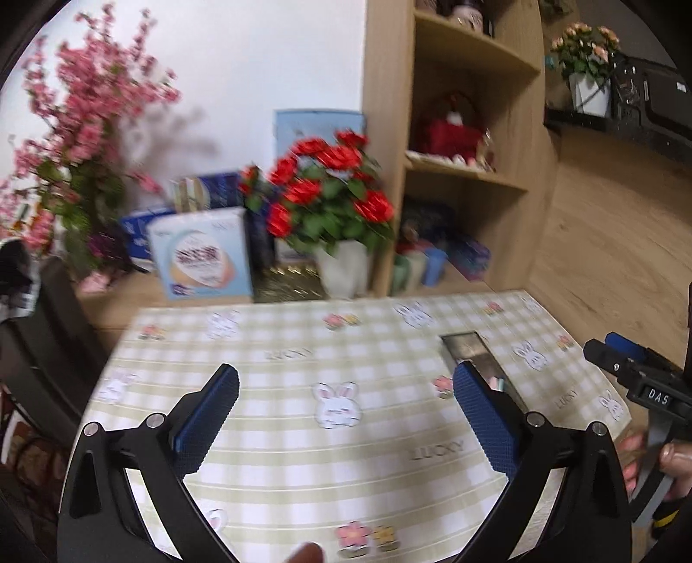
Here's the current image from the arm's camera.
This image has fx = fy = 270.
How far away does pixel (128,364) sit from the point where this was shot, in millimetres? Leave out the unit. 420
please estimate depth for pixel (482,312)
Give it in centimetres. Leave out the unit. 66.5
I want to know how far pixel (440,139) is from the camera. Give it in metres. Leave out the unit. 0.685
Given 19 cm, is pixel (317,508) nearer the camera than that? No.
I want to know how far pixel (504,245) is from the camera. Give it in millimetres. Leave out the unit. 738
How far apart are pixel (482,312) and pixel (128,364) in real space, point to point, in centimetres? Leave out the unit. 89.4
